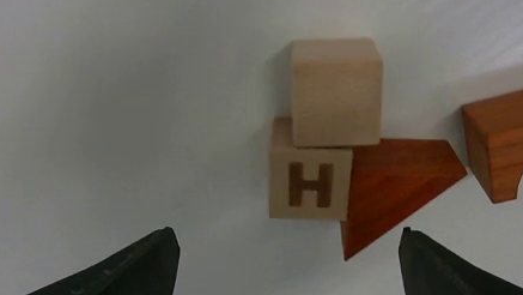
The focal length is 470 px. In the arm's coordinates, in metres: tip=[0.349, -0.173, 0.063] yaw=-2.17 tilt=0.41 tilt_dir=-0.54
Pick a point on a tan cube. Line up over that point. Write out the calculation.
Tan cube: pixel (335, 72)
Going straight down, the gripper lands at: (290, 200)
Offset right in the image: about 0.015 m
Offset up in the image: about 0.047 m
Image right, in the arm's axes = (cos(yaw), sin(yaw)) = (cos(-2.17), sin(-2.17)) = (-0.564, -0.826)
Image up, in the arm's axes = (-sin(yaw), cos(yaw)) = (0.826, -0.564)
Move = offset right * image right + offset up * image up = 0.015 * (-0.564, -0.826) + 0.047 * (0.826, -0.564) = (0.030, -0.039) m
New position = tip + move = (0.349, -0.173) + (0.030, -0.039) = (0.379, -0.212) m
Length of the move = sqrt(0.030^2 + (-0.039)^2) = 0.049 m
Lined up before the move (within 0.02 m)? 0.049 >= 0.02, so no
